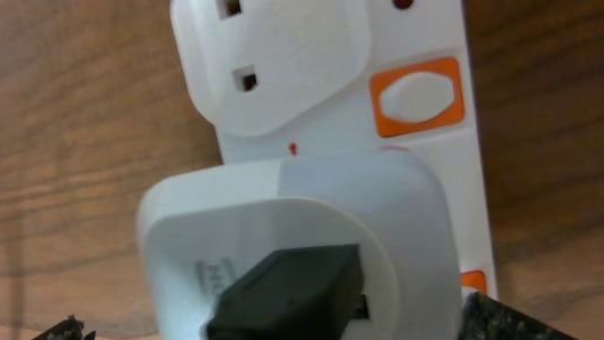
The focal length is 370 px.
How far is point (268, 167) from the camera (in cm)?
7.3
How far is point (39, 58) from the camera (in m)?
0.148
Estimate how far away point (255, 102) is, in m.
0.095
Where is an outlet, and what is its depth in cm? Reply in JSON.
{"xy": [276, 52], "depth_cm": 9.0}
